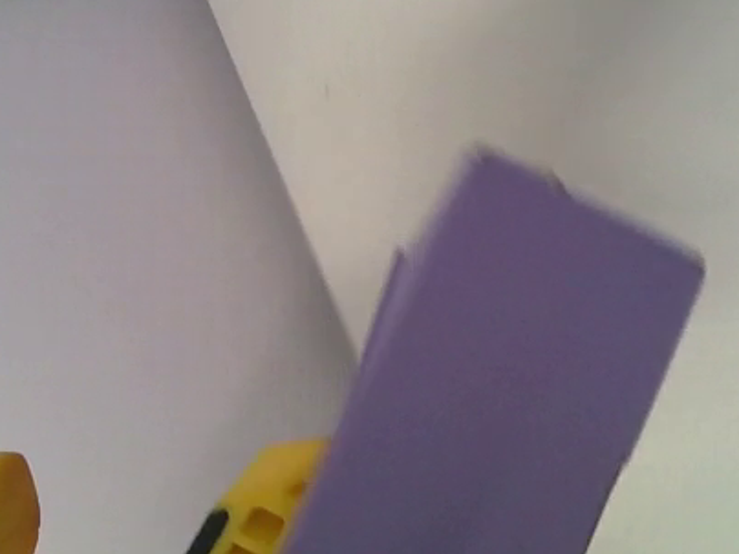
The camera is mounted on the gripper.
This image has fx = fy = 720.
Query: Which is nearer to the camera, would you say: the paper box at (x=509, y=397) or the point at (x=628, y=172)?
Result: the paper box at (x=509, y=397)
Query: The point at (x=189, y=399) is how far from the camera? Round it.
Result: 79cm
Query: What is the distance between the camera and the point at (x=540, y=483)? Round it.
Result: 11cm
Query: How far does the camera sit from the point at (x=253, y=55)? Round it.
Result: 70cm
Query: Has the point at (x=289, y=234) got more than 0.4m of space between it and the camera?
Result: yes
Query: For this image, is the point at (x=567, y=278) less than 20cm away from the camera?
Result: yes
